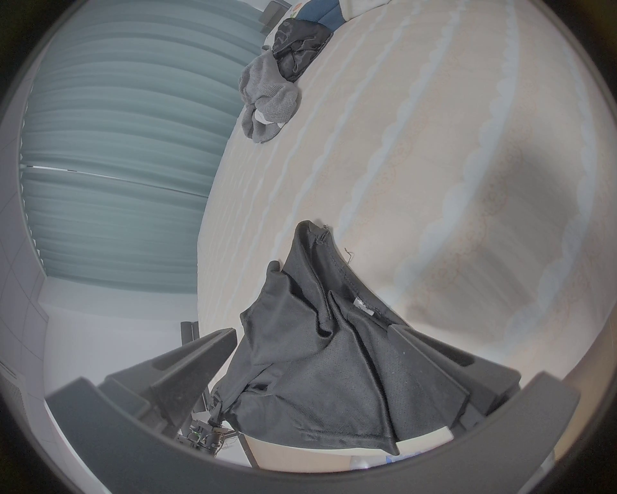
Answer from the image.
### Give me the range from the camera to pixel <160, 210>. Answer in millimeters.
1284 mm.

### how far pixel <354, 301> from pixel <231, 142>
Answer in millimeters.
1077 mm.

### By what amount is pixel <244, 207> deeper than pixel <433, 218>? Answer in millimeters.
281 mm.

